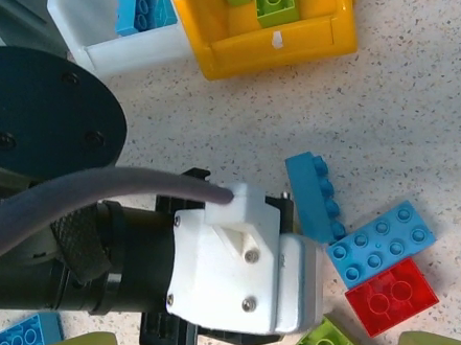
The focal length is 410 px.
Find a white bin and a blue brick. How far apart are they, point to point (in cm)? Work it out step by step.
White bin: pixel (83, 2), depth ≈ 36.3 cm
Blue brick: pixel (398, 234), depth ≈ 26.2 cm
Difference across the image ≈ 31.5 cm
Depth difference = 36.3 - 26.2 = 10.1 cm
Straight-line distance = √(difference across the image² + depth difference²) = √(31.5² + 10.1²) = 33.1 cm
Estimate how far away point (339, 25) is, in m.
0.279
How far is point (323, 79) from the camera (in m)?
0.321
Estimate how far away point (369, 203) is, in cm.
29.1
